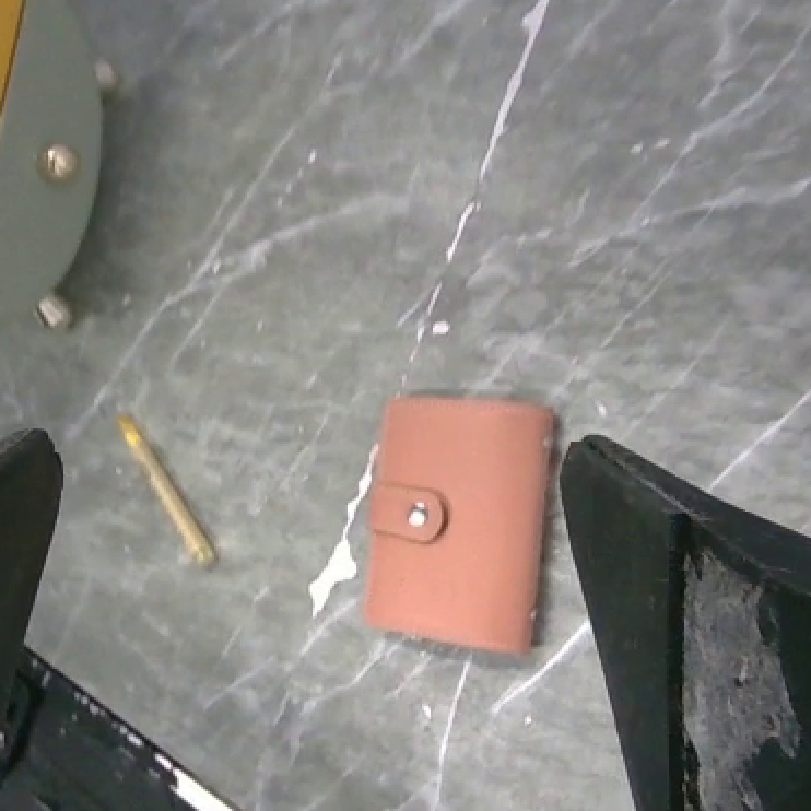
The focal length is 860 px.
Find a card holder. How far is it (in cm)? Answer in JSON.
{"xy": [460, 495], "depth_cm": 37.6}
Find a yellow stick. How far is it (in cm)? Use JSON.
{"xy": [162, 484], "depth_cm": 47.0}
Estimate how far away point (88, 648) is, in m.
0.48
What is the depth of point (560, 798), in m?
0.35
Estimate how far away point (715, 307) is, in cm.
36.0
